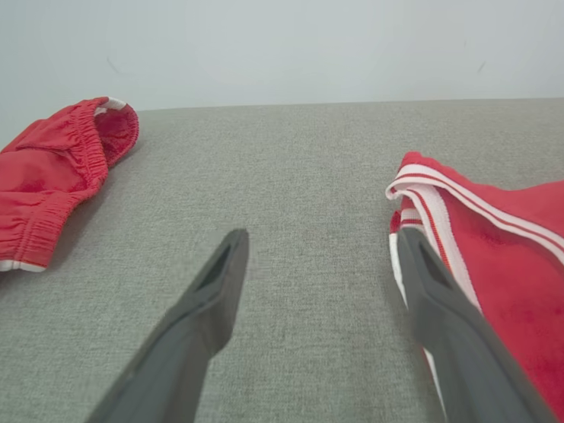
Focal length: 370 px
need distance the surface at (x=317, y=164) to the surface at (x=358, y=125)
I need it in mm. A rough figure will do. ~89 mm
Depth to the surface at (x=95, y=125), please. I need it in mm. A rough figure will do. ~352 mm
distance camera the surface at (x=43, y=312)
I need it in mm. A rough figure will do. ~214 mm
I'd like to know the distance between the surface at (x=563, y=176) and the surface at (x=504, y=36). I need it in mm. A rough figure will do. ~407 mm
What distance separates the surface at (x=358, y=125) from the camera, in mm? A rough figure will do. ~361 mm
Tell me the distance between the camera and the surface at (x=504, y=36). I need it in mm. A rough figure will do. ~543 mm
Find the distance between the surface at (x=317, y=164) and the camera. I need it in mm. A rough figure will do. ~301 mm
